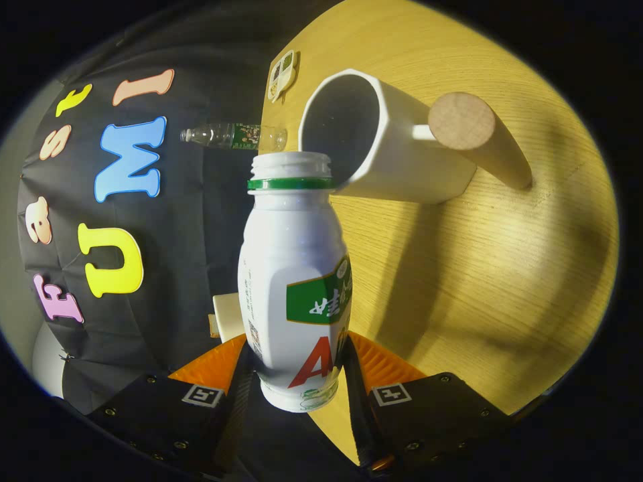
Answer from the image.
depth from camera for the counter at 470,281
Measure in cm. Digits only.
13.9
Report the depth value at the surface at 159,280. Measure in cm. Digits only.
63.0
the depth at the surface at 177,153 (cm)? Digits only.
57.9
